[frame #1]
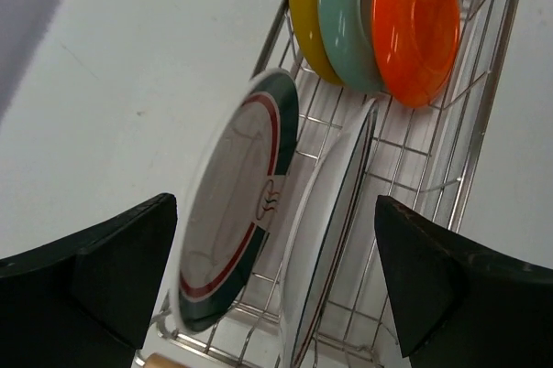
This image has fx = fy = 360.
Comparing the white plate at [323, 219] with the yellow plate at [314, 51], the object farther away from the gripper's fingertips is the yellow plate.
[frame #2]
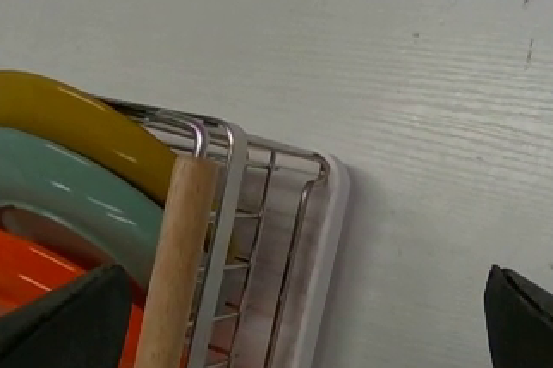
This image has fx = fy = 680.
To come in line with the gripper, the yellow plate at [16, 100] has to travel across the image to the right.
